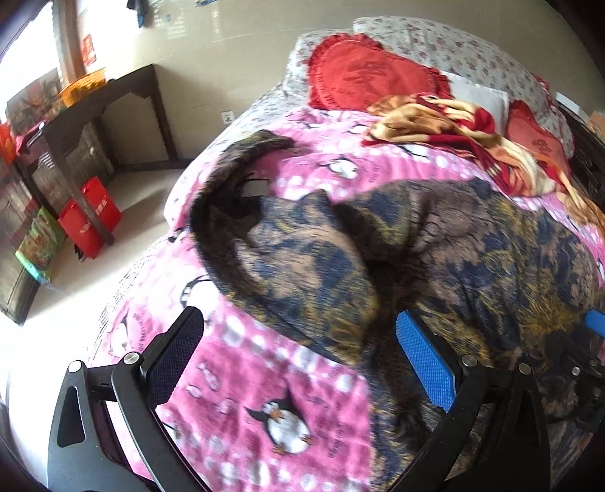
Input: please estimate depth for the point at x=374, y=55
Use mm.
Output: It's 493 mm away.
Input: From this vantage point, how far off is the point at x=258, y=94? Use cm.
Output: Estimated at 105.3 cm.
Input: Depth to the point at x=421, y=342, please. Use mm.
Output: I'd estimate 80 mm.
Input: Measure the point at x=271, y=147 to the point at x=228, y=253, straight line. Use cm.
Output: Around 17.0 cm, point to point.
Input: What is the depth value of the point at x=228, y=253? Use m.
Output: 0.204 m, roughly.
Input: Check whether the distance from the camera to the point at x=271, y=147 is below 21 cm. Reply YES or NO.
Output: NO.
